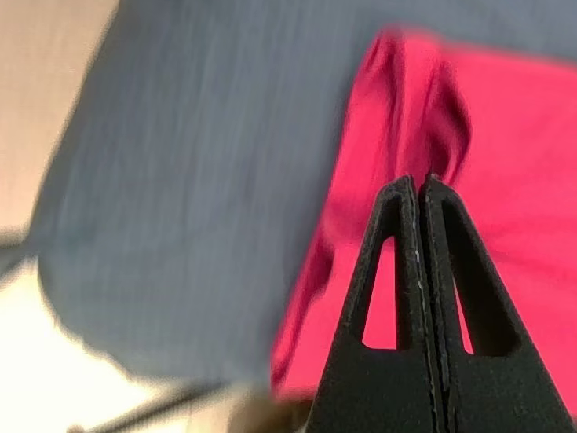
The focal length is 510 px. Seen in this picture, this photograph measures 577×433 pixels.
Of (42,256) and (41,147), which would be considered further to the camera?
(41,147)

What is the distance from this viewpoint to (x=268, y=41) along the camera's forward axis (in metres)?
0.23

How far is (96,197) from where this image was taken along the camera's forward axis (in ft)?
0.80

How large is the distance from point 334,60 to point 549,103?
10.5 centimetres

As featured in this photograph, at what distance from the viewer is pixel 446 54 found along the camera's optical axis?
0.22m

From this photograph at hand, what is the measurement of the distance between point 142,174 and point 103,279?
0.05 m

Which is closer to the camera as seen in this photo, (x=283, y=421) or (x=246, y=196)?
(x=246, y=196)

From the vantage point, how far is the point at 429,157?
224 mm

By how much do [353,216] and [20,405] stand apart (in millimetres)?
683

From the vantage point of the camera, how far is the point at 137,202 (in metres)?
0.24

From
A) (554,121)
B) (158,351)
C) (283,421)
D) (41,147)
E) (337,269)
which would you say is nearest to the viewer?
(337,269)

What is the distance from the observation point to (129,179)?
0.24m

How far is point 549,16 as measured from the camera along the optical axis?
256 mm

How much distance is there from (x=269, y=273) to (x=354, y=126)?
0.256 ft

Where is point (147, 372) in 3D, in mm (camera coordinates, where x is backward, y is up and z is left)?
(-302, -87, 77)

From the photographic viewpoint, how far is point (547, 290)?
9.55 inches

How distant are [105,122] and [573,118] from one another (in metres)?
0.22

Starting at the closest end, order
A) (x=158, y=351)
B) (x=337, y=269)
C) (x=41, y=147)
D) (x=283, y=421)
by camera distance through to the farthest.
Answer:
(x=337, y=269) → (x=158, y=351) → (x=283, y=421) → (x=41, y=147)

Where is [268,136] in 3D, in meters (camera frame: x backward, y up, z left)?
(-0.232, 0.036, 0.008)

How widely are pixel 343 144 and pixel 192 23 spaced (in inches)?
3.43

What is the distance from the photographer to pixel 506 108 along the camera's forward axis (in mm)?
218

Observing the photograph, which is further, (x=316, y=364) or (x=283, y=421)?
(x=283, y=421)

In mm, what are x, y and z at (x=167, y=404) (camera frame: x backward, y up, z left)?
(-775, -270, 170)
